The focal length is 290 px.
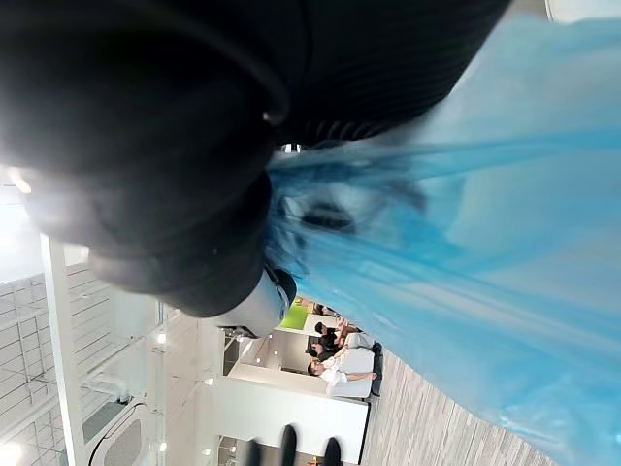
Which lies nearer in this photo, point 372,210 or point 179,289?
point 179,289

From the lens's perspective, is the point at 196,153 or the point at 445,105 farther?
the point at 445,105

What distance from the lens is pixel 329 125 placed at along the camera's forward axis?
6.5 cm

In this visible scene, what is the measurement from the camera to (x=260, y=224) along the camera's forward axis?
2.69 inches

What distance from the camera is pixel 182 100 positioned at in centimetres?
4.1

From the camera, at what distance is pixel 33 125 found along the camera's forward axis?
39mm

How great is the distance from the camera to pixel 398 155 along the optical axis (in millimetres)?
110

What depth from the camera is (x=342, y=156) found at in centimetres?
9.8

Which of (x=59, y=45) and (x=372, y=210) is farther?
(x=372, y=210)

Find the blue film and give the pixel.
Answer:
(486, 243)

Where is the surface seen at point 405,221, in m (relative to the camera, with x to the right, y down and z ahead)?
(0.046, -0.010, 0.129)

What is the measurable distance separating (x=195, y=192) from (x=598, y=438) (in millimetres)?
271

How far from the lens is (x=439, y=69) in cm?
5.4

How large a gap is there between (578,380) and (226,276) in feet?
0.753

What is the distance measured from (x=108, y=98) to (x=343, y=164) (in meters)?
0.074

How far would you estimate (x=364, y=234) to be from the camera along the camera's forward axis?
123 mm

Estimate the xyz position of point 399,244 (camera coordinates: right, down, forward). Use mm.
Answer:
(44, 0, 132)
